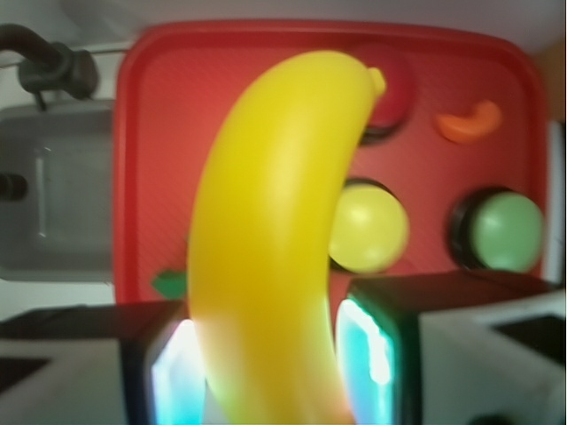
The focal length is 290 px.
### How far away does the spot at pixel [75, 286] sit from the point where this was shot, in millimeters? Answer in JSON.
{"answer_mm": 274}

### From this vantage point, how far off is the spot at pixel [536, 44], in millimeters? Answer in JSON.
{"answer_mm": 244}

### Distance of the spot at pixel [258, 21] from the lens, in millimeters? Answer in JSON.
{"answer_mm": 246}

